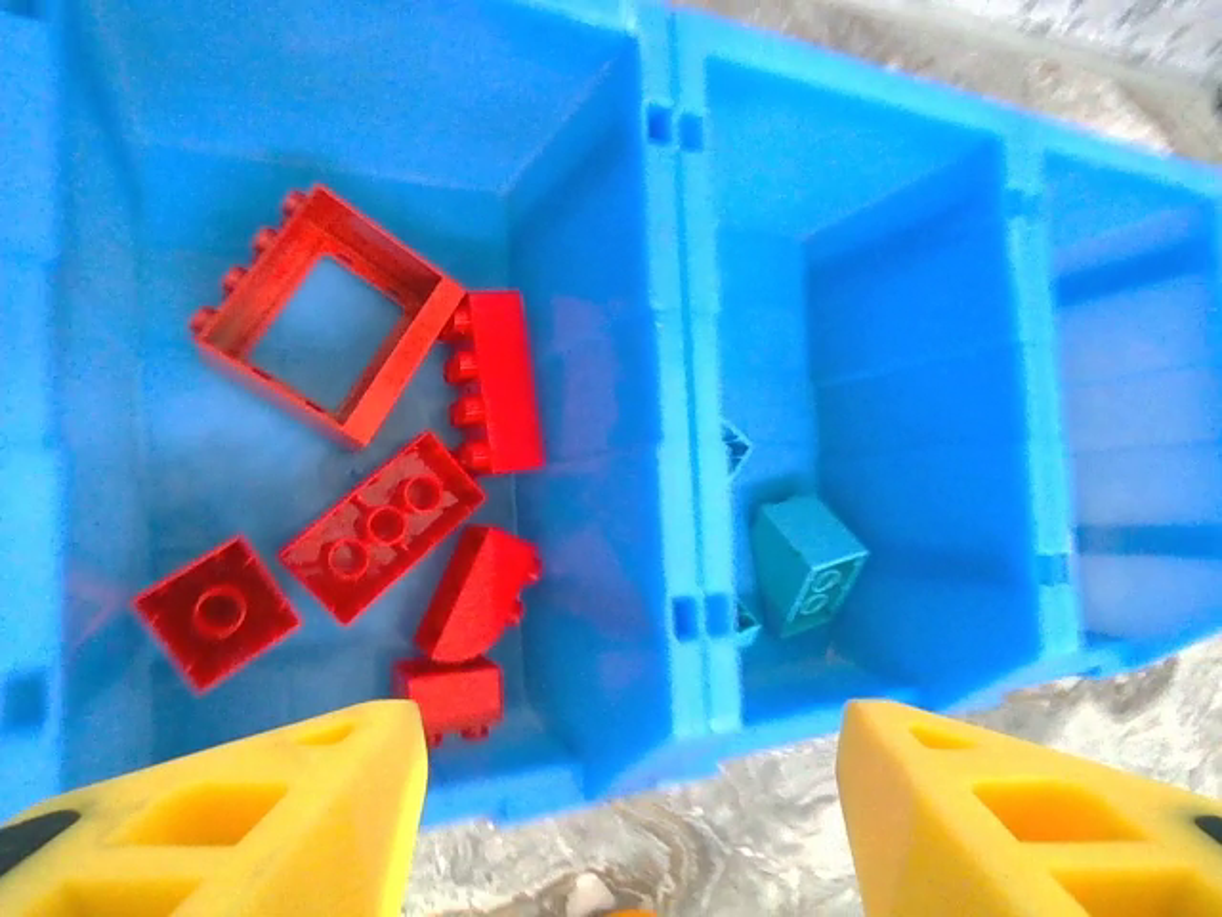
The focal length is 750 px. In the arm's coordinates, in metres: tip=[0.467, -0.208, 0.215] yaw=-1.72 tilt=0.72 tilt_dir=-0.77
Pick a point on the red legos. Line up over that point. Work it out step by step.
Red legos: at (384, 526)
Where the gripper would land: (377, 617)
Gap right in the picture ≈ -0.003 m
Gap up in the picture ≈ 0.032 m
Picture right, in the arm's axes = (cos(yaw), sin(yaw)) = (cos(-1.72), sin(-1.72)) = (-0.149, -0.989)
Picture up, in the arm's axes = (-sin(yaw), cos(yaw)) = (0.989, -0.149)
Move = gap right × picture right + gap up × picture up = -0.003 × (-0.149, -0.989) + 0.032 × (0.989, -0.149) = (0.032, -0.002) m
New position = tip + move = (0.467, -0.208) + (0.032, -0.002) = (0.499, -0.210) m
Length of the move = √(0.032² + (-0.002)²) = 0.032 m
Lined up to begin with (within 0.02 m)? 0.032 ≥ 0.02, so no
